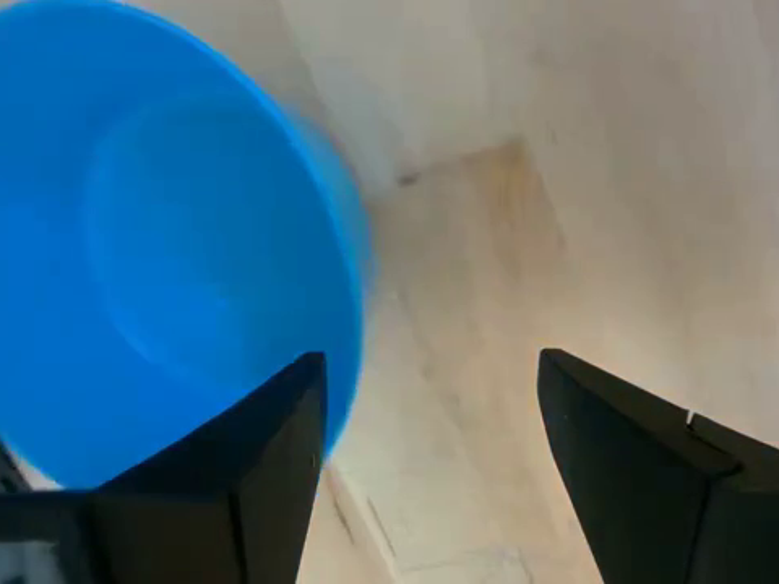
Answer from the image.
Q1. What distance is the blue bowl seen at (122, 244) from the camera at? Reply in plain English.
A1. Roughly 161 mm from the viewpoint.

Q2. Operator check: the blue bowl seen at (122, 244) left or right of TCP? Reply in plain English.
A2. Left, that's it.

